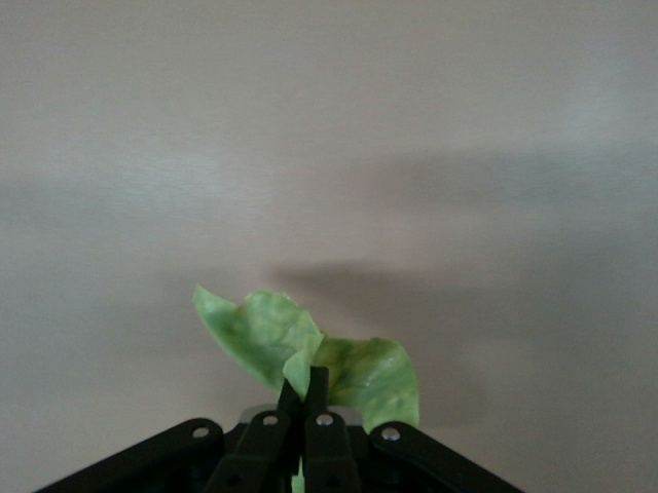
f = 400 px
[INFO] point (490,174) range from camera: 24 centimetres
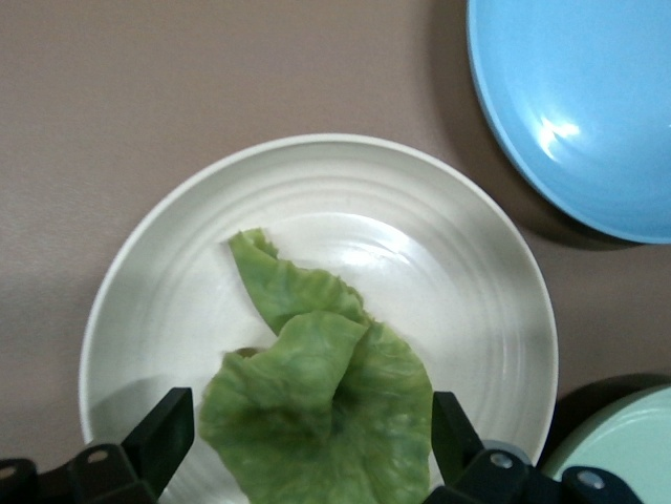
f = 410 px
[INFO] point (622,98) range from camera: 21 centimetres
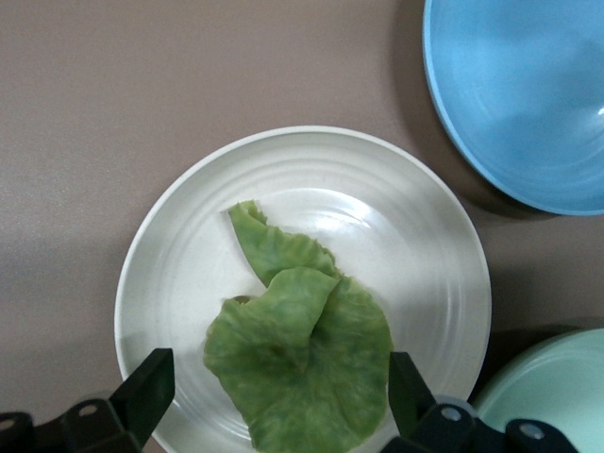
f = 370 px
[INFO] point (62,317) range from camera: 19 centimetres
